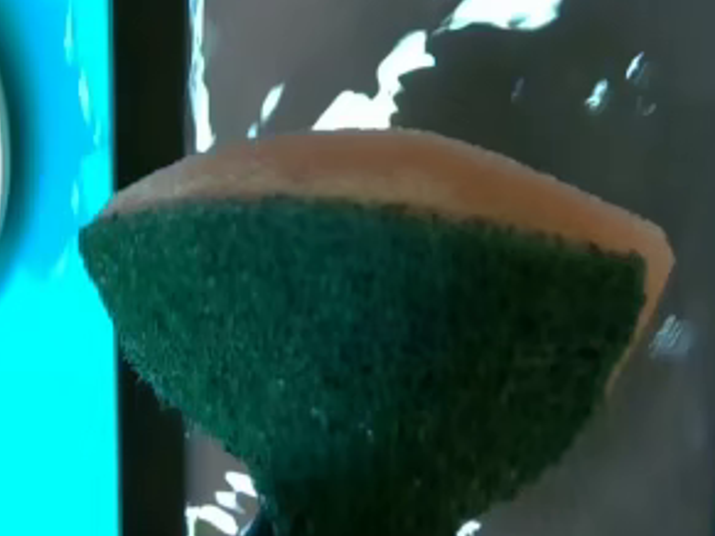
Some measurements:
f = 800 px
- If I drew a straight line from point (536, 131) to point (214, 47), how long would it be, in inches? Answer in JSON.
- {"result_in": 3.8}
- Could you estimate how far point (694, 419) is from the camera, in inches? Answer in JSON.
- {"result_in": 9.6}
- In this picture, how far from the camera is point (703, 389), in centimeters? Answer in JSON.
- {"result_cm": 24.0}
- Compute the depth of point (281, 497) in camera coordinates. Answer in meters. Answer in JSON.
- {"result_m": 0.072}
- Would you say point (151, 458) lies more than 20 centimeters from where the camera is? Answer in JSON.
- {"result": true}
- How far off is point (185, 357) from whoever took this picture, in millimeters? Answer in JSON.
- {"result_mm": 75}
